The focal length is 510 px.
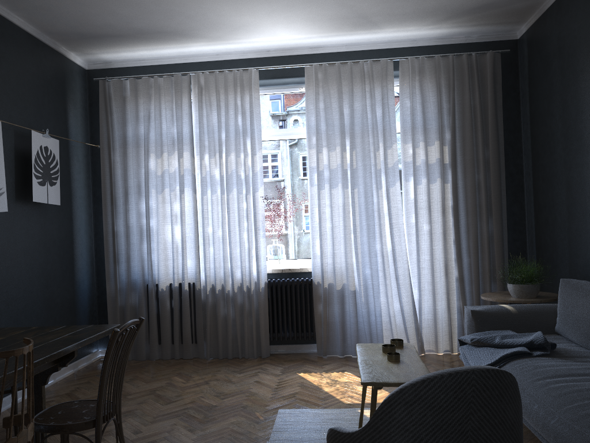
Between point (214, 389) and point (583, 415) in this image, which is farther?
point (214, 389)

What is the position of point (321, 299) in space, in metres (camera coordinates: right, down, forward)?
(0.26, 0.66, 4.87)

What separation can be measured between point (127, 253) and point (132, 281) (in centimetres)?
29

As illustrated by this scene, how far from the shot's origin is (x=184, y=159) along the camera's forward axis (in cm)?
501

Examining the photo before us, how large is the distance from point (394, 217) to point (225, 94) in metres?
1.99

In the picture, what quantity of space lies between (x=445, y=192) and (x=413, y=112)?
0.79 meters

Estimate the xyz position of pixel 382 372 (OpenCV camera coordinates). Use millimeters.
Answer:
(394, 643, 2306)

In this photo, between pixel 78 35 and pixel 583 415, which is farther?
pixel 78 35

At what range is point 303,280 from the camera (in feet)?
16.1

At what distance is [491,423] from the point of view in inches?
55.5

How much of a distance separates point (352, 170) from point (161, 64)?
223 cm

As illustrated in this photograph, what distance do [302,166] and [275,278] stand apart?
1.19 m

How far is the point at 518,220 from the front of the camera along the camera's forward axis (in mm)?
4900

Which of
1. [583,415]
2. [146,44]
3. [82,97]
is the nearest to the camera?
[583,415]

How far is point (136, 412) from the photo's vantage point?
352 centimetres

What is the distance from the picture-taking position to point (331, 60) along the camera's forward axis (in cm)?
504

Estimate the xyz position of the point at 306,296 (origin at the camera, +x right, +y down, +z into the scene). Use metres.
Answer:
(0.11, 0.64, 4.91)

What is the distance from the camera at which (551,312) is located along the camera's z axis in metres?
3.56

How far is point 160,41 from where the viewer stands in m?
4.70

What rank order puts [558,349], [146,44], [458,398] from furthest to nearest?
[146,44] > [558,349] > [458,398]

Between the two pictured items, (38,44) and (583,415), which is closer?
(583,415)

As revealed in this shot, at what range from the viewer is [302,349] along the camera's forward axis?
16.6 feet

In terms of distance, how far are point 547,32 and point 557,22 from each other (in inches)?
7.8
